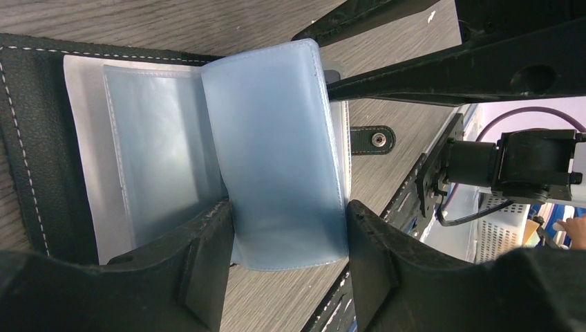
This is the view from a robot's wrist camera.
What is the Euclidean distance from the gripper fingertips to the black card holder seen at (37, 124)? approx 10.1 cm
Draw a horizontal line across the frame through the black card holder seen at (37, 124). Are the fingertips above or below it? below
